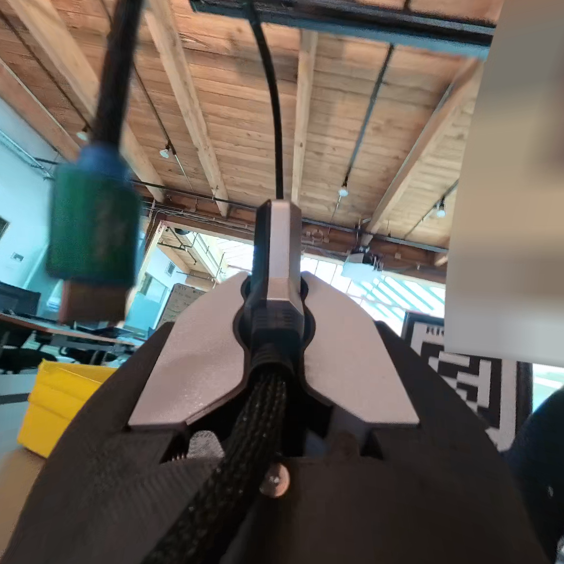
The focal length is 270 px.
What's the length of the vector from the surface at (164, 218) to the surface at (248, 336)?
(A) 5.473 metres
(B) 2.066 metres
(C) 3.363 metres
A
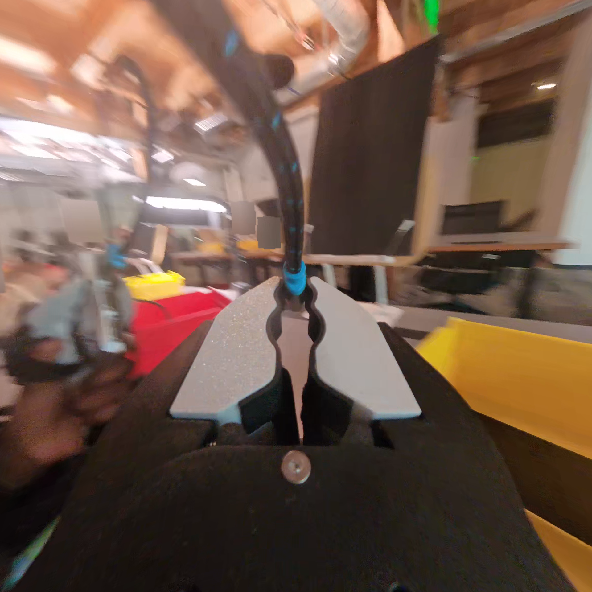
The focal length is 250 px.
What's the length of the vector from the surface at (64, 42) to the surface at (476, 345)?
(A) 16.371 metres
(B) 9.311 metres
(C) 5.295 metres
C
